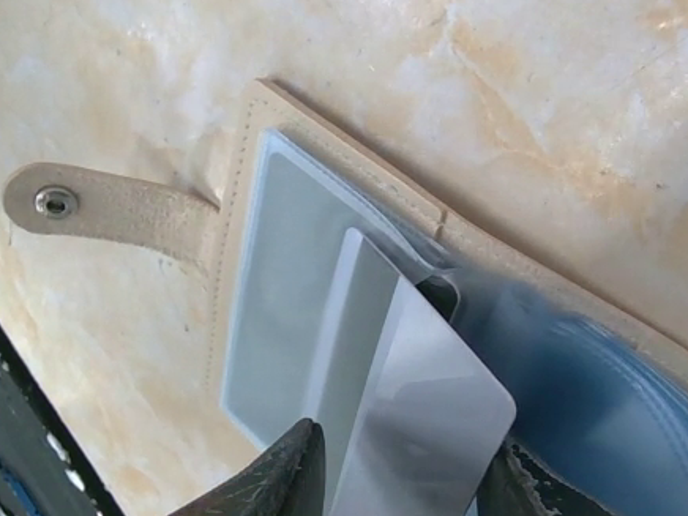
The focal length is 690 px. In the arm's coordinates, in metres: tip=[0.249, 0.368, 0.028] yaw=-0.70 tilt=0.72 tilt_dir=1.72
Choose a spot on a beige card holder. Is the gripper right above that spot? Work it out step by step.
Beige card holder: pixel (131, 212)
Where the gripper would land: (400, 430)
Offset right in the picture ≈ -0.088 m
Offset up in the picture ≈ 0.034 m
Picture right, in the arm's axes = (cos(yaw), sin(yaw)) = (cos(-0.70), sin(-0.70)) = (0.765, -0.644)
Picture up, in the arm's axes = (-sin(yaw), cos(yaw)) = (0.644, 0.765)
Move = offset right · picture right + offset up · picture up = -0.088 · (0.765, -0.644) + 0.034 · (0.644, 0.765) = (-0.045, 0.083) m
New position = tip + move = (0.249, 0.368) + (-0.045, 0.083) = (0.204, 0.451) m
Distance to move = √((-0.045)² + 0.083²) = 0.094 m
Lined up (within 0.02 m)? 0.094 ≥ 0.02, so no
